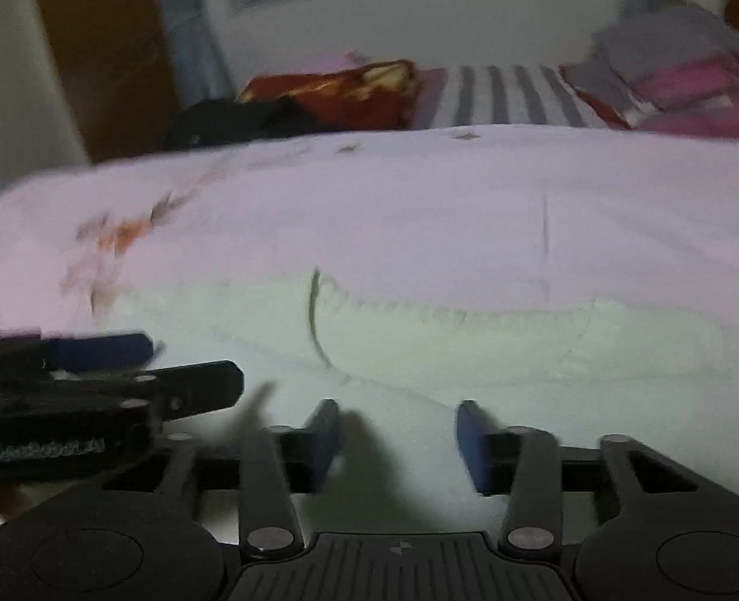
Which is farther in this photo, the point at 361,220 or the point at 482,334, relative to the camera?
the point at 361,220

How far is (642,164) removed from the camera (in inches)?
11.48

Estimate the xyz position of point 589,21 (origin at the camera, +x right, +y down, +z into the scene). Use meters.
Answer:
(0.833, -1.095, 1.311)

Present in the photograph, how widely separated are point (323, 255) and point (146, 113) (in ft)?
7.164

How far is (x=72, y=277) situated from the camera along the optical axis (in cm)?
31.2

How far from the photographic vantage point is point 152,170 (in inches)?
17.39

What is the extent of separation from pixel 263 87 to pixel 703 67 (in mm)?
1343

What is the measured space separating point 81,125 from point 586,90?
2.523m

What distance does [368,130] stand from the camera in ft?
3.284

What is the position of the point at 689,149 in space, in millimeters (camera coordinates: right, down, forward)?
(282, -136, 301)

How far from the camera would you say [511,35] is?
4.703ft

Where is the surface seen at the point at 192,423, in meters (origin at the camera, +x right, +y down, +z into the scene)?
(-0.085, 0.057, 0.192)

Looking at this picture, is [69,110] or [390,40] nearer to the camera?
[390,40]

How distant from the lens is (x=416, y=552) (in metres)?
0.054

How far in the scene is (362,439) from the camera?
0.174m

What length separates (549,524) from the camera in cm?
5.8

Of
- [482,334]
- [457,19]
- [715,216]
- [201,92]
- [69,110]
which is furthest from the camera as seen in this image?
[69,110]

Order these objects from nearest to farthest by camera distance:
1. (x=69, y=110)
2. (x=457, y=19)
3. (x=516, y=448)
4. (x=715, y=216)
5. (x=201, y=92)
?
1. (x=516, y=448)
2. (x=715, y=216)
3. (x=457, y=19)
4. (x=201, y=92)
5. (x=69, y=110)

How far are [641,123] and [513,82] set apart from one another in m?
0.531

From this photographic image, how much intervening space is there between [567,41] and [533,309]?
1701mm

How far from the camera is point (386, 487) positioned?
0.514 ft

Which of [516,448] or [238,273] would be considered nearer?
[516,448]

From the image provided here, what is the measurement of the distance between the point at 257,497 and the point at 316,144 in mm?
391
